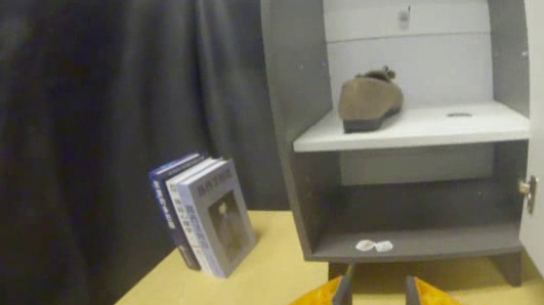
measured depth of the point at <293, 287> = 61 centimeters
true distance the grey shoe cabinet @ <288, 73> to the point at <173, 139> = 65 centimeters
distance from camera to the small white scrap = 50 centimeters
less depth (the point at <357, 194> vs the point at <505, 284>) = the point at <505, 284>
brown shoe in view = YES
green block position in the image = no green block in view
